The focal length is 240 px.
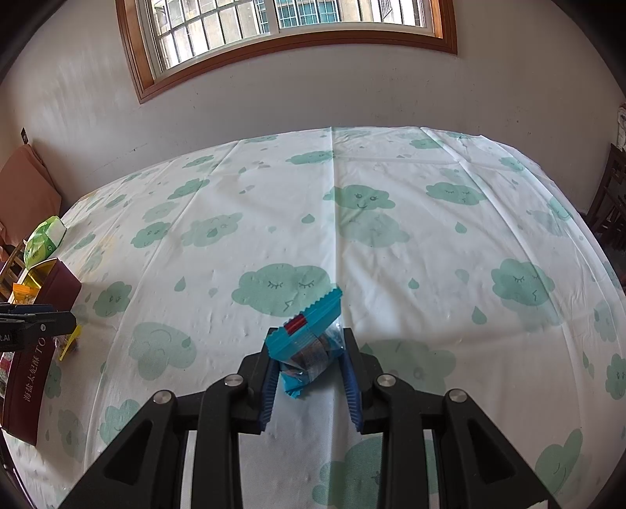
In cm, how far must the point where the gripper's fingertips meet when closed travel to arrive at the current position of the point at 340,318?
2.2

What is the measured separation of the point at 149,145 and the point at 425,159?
1426 mm

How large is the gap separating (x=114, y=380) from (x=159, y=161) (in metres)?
1.41

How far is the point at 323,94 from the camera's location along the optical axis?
816 mm

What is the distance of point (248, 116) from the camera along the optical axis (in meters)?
0.92

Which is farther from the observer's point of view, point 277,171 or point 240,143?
point 240,143

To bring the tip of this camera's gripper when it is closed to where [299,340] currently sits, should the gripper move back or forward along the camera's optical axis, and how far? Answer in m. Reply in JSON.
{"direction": "back", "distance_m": 0.040}

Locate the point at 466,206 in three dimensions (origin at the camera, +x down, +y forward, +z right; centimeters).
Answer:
(-6.3, 19.4, 15.6)

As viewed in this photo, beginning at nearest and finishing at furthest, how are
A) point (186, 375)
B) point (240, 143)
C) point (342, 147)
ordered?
point (186, 375) → point (342, 147) → point (240, 143)

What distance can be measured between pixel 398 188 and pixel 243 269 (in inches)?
6.73

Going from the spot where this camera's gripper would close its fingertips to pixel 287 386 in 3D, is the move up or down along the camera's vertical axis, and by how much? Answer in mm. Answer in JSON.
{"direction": "down", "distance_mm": 22}

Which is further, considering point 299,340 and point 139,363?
point 139,363

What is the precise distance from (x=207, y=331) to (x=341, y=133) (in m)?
0.37

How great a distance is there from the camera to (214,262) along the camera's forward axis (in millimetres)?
189

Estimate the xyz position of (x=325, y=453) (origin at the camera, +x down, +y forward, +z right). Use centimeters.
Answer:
(8.8, 9.2, 0.8)

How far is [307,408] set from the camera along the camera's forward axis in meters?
0.11

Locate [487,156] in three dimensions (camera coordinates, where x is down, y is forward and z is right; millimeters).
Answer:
(-182, 272, 287)

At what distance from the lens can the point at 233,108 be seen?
0.88 meters

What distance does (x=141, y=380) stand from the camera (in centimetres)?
12.5

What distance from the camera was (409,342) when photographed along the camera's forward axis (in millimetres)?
123

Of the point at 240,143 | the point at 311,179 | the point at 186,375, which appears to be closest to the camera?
the point at 186,375

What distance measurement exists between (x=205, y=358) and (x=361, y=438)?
0.332ft

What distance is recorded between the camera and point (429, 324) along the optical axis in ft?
0.42

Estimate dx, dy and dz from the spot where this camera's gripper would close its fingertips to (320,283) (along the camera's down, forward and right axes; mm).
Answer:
(-28, 30, 7)

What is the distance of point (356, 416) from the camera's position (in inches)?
2.68

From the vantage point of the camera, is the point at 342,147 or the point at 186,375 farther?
the point at 342,147

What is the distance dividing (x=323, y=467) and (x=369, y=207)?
0.653 ft
